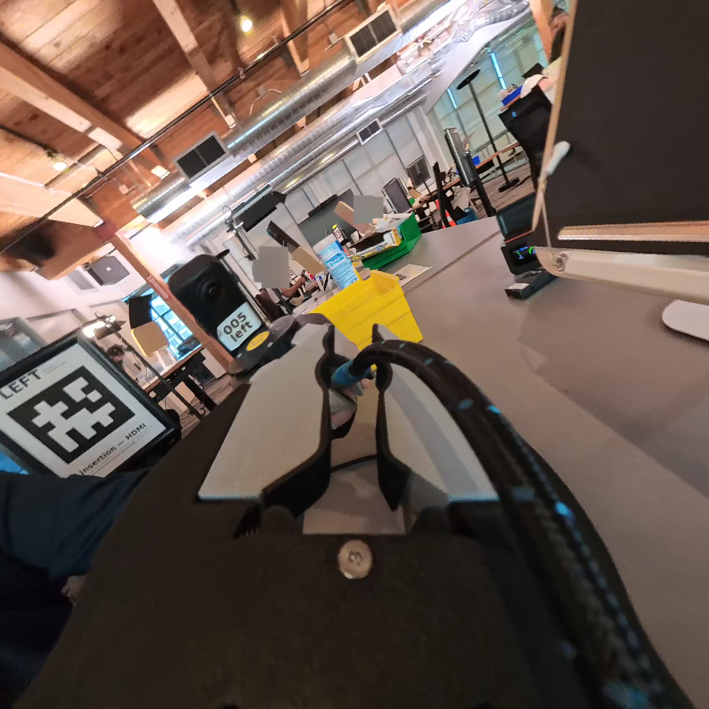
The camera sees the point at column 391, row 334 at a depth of 12.3 centimetres.
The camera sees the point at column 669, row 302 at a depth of 24.5 centimetres.
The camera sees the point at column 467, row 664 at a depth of 3.9 centimetres.
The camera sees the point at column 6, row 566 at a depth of 32.6 centimetres.
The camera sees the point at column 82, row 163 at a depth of 366.3 centimetres.
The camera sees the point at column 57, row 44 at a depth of 244.9 centimetres.
